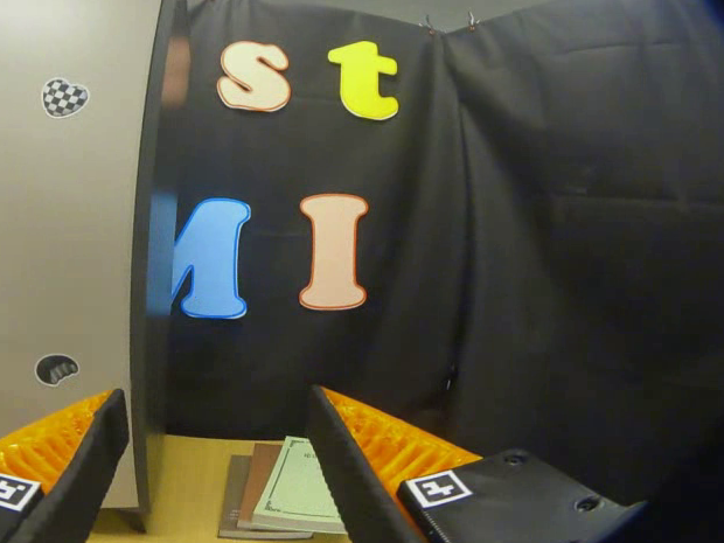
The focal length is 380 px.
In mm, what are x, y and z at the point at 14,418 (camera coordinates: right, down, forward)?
(-318, 187, 225)

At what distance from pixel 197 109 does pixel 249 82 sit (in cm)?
15.8

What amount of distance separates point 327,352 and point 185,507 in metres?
0.519

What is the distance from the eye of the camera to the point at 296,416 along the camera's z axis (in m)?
0.881

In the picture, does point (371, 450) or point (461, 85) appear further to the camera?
point (461, 85)

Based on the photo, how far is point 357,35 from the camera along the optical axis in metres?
0.912

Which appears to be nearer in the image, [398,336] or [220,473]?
[220,473]

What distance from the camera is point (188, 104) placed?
70.1 cm

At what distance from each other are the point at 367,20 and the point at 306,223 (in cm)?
76.1

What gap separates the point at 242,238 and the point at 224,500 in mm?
627

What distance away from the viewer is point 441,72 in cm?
99.2

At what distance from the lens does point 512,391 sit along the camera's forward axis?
0.780 m

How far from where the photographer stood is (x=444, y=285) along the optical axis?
0.924m

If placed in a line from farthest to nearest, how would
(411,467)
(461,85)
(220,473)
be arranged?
1. (461,85)
2. (220,473)
3. (411,467)

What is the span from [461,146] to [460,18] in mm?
601

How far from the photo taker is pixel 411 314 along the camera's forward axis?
36.63 inches

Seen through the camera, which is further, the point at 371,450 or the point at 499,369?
the point at 499,369

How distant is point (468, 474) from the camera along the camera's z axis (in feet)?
0.292

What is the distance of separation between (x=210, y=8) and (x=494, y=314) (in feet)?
3.668

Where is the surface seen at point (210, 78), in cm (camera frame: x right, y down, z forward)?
(-32.0, -52.0, 72.1)

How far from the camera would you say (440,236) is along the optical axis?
0.939 meters

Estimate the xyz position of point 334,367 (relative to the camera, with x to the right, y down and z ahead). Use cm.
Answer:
(-5.5, 26.8, 90.9)

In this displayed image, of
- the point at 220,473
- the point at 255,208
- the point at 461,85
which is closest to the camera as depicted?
the point at 220,473
